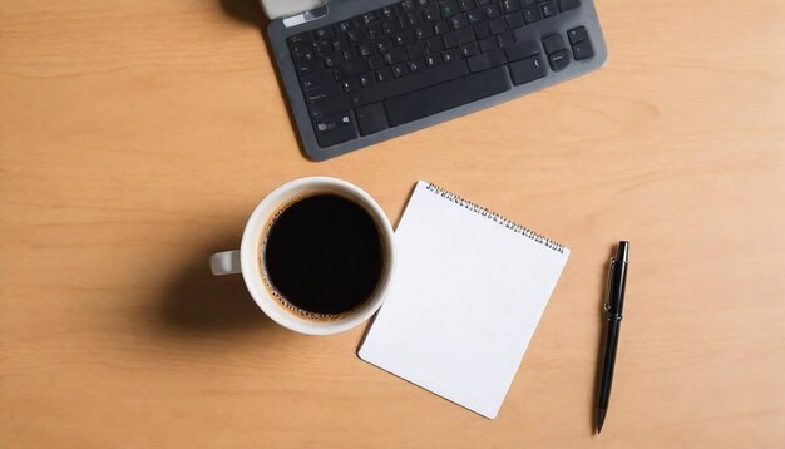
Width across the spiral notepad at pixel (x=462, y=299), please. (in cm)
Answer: 10.6 cm
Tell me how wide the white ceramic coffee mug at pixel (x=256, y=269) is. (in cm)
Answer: 9.8 cm
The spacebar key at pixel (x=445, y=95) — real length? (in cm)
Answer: 8.6 cm
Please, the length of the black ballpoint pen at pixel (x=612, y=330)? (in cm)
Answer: 13.2 cm
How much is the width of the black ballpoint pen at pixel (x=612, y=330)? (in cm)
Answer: 0.9 cm
